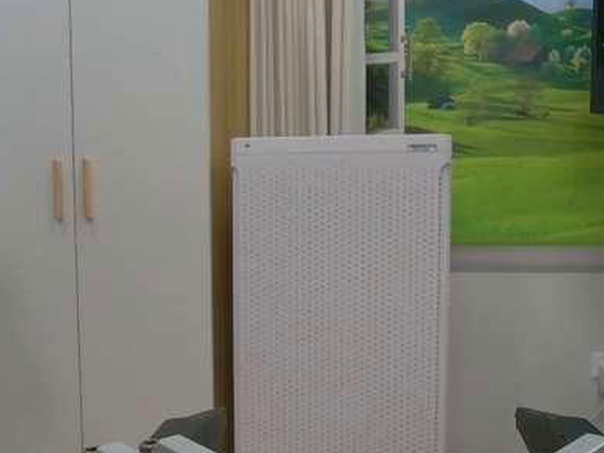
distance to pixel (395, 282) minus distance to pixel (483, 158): -0.46 meters
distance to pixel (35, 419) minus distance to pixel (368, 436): 0.25 meters
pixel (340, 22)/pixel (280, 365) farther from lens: pixel (340, 22)
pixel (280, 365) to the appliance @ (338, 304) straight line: 0.22 meters
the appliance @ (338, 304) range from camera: 1.53 meters
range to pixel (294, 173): 1.56 meters
